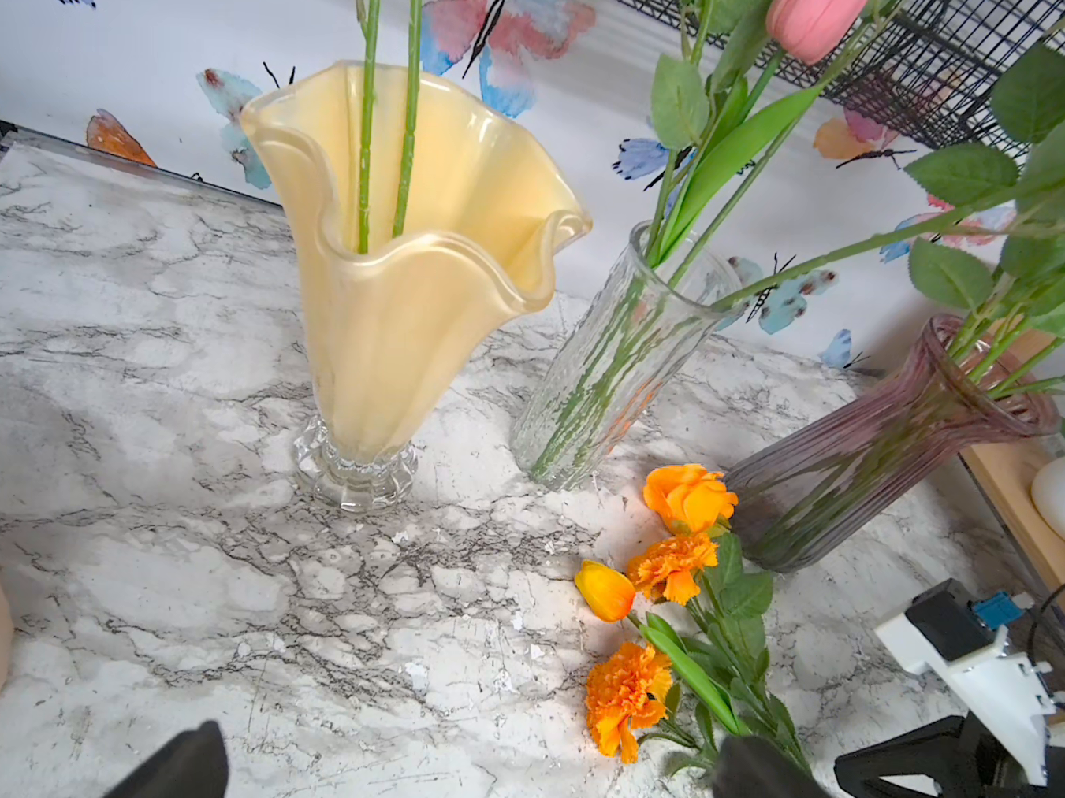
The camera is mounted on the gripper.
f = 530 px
For the yellow ruffled vase to have a larger x coordinate than the orange rose at (690, 496), which way must the x-axis increase across the image: left or right?
Left
If the photo were rotated 180 degrees, which side of the yellow ruffled vase would the orange rose at (690, 496) be on, right or left?
Left
